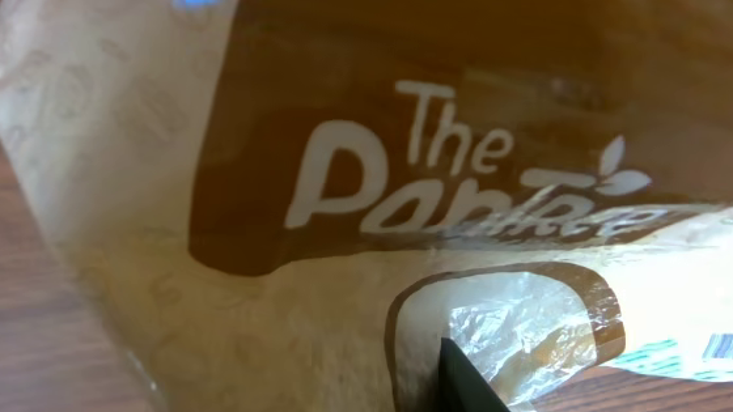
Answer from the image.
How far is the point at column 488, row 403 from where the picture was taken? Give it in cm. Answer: 6.4 centimeters
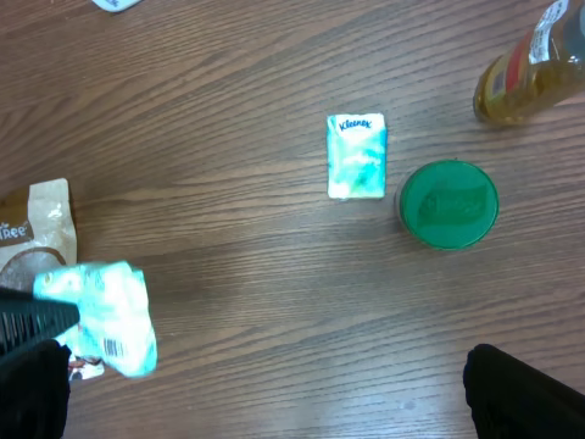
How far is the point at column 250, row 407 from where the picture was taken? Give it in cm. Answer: 41.7 centimeters
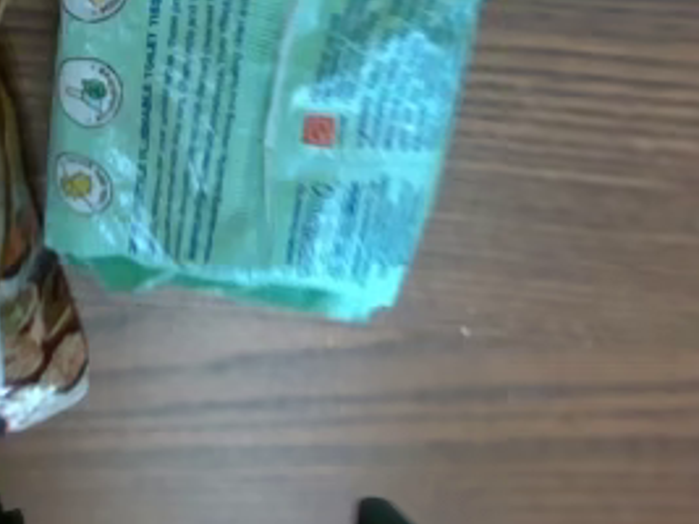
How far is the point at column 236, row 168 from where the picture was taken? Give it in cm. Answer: 15.2 centimeters
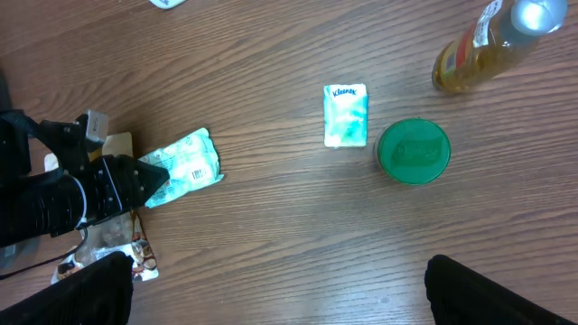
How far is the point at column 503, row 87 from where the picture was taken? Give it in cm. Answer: 33.5 centimeters
